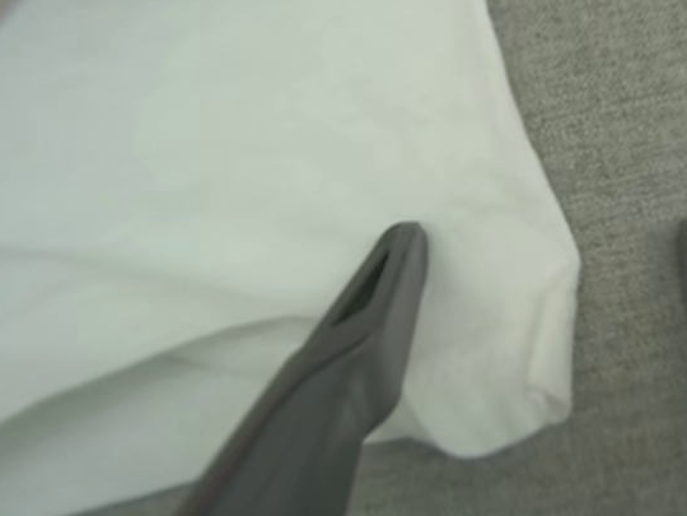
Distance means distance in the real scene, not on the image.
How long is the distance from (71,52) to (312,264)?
5.2 centimetres

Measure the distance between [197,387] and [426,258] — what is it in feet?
0.129

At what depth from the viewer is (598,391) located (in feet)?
0.296

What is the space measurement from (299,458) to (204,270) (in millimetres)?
41

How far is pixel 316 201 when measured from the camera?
10.3 centimetres

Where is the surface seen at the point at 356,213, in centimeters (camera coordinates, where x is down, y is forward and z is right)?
(-0.7, 10.2, 0.2)

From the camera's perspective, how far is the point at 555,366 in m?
0.092

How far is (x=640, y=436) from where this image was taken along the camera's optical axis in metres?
0.088

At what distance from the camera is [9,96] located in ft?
0.373

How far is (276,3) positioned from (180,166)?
0.099 ft

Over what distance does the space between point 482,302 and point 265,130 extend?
4.4 cm

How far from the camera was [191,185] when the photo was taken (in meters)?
0.107

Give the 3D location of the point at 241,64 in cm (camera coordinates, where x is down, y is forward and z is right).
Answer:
(-3.1, 10.6, -1.6)

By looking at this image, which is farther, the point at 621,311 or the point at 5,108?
the point at 5,108

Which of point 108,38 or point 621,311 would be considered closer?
point 621,311

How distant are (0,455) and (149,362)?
2.5 cm

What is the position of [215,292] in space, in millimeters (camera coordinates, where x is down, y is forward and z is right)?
(5, 105, -18)

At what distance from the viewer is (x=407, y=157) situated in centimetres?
9.9

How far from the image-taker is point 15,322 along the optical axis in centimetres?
11.0

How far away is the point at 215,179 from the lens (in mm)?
107
